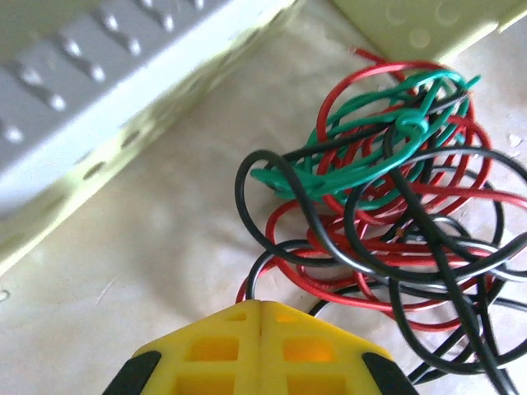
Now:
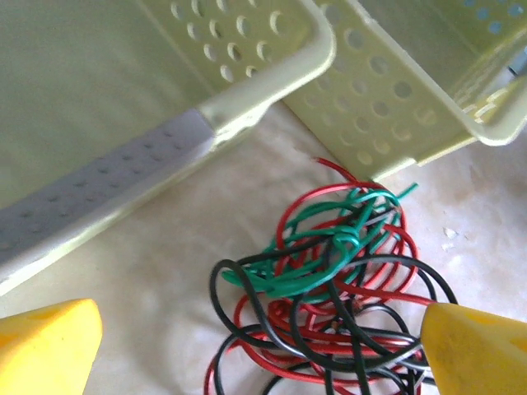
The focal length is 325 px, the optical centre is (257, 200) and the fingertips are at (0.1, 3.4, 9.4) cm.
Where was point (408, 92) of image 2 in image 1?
out of view
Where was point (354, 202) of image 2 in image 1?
[412, 86]
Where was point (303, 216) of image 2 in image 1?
[347, 108]
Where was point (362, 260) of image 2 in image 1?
[428, 154]
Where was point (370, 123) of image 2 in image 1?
out of view
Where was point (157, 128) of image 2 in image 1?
out of view
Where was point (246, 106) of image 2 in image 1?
out of view
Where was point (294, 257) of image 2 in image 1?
[340, 155]
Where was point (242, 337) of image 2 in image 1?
[279, 254]
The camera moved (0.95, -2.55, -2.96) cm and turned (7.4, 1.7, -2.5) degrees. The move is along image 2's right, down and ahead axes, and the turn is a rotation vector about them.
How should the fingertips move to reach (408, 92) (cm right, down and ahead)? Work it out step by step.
Same point in image 1: out of view, so can't triangulate
Estimated depth ≈ 13.2 cm
Right of the camera = (x − centre x) × depth ÷ focal length = (408 − 257) × 13.2 ÷ 325 = 6.1 cm
Down from the camera = (y − centre y) × depth ÷ focal length = (92 − 200) × 13.2 ÷ 325 = -4.4 cm
From the fingertips = (right, down, depth) − fingertips = (6.1, -4.4, 13.2) − (0.1, 3.4, 9.4) = (6.0, -7.8, 3.8) cm
Between the fingers? no
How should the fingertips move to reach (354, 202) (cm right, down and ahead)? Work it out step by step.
Same point in image 1: (412, 86)
Lens distortion: small
With the camera's turn undone = (412, 86) rotated by (-7.4, -1.7, 2.5) degrees = (399, 139)
Shift in y = 139 − 202 = -63 px
Pixels from centre = 139 − 200 = -61 px
Depth = (focal length × move down − pixels from centre × move ahead) ÷ shift = (325 × (-2.55) − (-61) × (-2.96)) ÷ (-63) = (-828.75 − 180.56) ÷ (-63) = -1009.31 ÷ (-63) = 16.0 cm
Right of the camera = (x − centre x) × depth ÷ focal length = (354 − 257) × 16.0 ÷ 325 = 4.8 cm
Down from the camera = (y − centre y) × depth ÷ focal length = (202 − 200) × 16.0 ÷ 325 = 0.1 cm
From the fingertips = (right, down, depth) − fingertips = (4.8, 0.1, 16.0) − (0.1, 3.4, 9.4) = (4.7, -3.3, 6.6) cm
Between the fingers? no
